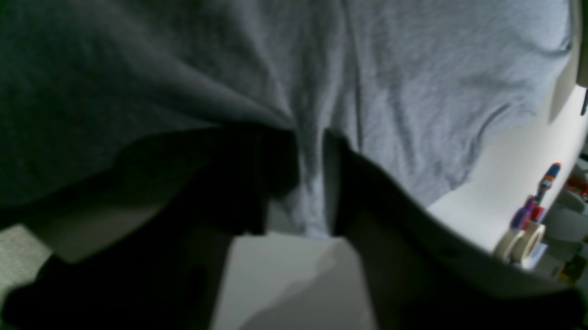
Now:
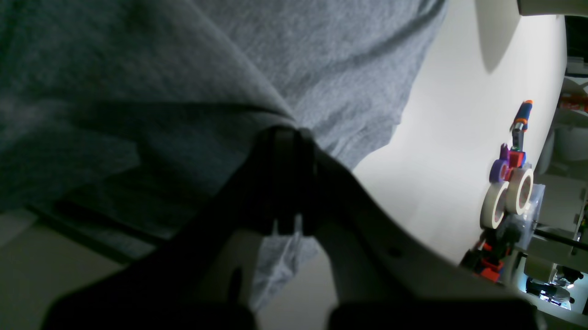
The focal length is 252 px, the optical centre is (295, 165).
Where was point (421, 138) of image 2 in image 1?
[498, 158]
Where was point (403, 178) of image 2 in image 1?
[473, 188]
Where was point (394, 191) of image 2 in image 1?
[463, 197]
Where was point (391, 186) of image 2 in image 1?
[464, 191]
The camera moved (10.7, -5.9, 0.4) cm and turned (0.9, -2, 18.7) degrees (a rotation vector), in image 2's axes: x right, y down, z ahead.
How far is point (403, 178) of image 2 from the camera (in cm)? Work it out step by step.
In image 1: (473, 188)
Lens distortion: small
With the camera's turn undone = (473, 188) rotated by (-0.9, 2, -18.7) degrees = (485, 131)
Disparity in x = 485 - 403 = 82 px
Pixels from centre = 485 - 295 = 190 px
Depth = (focal length * move right - pixels from centre * move ahead) / disparity = (252 * 10.7 - 190 * 0.4) / 82 = (2696.4 - 76) / 82 = 2620.4 / 82 = 32.0 cm
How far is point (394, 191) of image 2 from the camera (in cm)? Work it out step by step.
In image 1: (463, 197)
Lens distortion: small
With the camera's turn undone = (463, 197) rotated by (-0.9, 2, -18.7) degrees = (478, 143)
Disparity in x = 478 - 394 = 84 px
Pixels from centre = 478 - 295 = 183 px
Depth = (focal length * move right - pixels from centre * move ahead) / disparity = (252 * 10.7 - 183 * 0.4) / 84 = (2696.4 - 73.2) / 84 = 2623.2 / 84 = 31.2 cm
